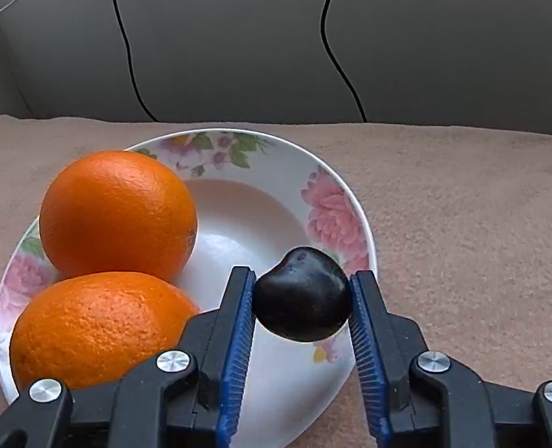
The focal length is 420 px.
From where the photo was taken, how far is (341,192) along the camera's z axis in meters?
0.18

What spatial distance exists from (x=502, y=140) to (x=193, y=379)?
0.735 ft

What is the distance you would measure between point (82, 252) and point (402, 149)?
17.9cm

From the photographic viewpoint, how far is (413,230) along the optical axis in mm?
199

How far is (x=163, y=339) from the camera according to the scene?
11.5 cm

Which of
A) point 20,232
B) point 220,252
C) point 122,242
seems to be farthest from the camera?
point 20,232

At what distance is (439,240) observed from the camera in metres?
0.19

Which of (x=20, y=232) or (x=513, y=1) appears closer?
(x=20, y=232)

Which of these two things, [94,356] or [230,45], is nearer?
[94,356]

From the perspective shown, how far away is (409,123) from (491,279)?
25.6cm

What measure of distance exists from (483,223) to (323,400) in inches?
4.83

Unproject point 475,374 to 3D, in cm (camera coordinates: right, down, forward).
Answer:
(3.9, 3.1, 7.4)

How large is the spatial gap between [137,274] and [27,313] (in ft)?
0.13

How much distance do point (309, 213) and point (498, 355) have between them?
10.4cm

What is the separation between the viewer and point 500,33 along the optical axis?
0.976 ft

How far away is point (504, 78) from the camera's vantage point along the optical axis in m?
0.33

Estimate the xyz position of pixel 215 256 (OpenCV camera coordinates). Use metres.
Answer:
(-0.030, 0.016, 0.205)

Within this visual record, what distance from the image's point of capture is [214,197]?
218 millimetres

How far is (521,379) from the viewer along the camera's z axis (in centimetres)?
14.2

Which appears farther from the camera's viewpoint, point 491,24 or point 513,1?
point 491,24

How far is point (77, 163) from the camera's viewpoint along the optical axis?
0.17 meters

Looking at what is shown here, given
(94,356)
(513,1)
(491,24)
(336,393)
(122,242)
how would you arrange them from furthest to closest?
(491,24)
(513,1)
(122,242)
(336,393)
(94,356)

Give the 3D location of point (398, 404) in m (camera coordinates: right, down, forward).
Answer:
(0.023, 0.035, 0.074)
